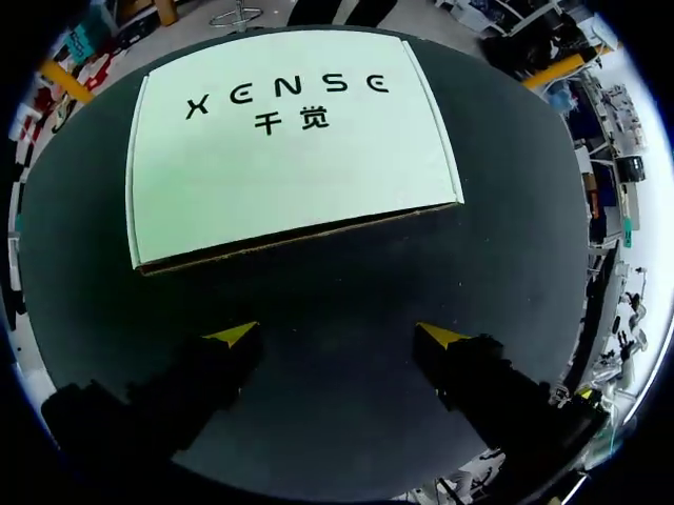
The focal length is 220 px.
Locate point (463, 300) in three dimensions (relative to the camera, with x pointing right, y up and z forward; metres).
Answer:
(0.111, -0.047, 0.172)

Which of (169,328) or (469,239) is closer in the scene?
(169,328)

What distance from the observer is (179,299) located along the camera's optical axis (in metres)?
0.13

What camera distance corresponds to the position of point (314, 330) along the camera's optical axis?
0.480 ft

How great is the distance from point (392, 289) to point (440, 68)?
0.24m

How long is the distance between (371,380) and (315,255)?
4.40 inches

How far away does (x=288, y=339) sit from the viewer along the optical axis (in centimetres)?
14.3

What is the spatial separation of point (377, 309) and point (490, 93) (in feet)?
0.96

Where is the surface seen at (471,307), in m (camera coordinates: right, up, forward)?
(0.122, -0.056, 0.174)

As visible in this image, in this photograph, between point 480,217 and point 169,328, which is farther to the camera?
point 480,217

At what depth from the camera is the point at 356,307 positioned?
152 mm

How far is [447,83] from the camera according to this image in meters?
0.17

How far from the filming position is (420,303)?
0.532ft

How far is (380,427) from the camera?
0.528 ft

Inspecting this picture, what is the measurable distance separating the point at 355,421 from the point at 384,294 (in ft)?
0.41

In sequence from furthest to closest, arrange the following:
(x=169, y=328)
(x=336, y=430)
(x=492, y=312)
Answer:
(x=492, y=312) → (x=336, y=430) → (x=169, y=328)

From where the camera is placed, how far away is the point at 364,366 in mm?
155
